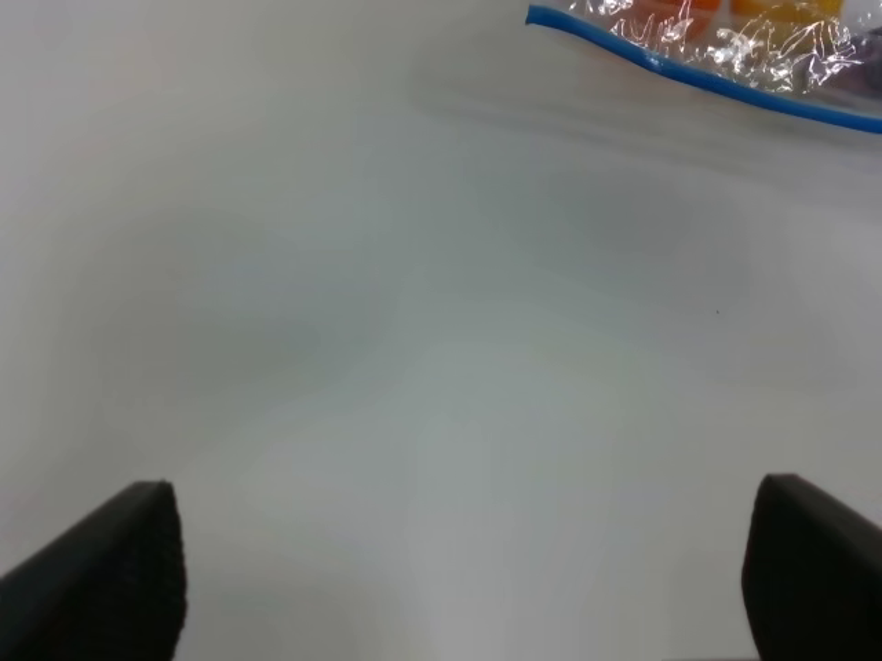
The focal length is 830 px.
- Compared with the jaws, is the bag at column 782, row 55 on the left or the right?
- right
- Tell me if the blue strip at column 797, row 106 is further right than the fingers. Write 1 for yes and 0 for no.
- 1
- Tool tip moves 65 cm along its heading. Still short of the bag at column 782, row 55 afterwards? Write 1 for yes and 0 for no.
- 0
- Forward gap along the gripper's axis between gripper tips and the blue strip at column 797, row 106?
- approx. 15.4 in
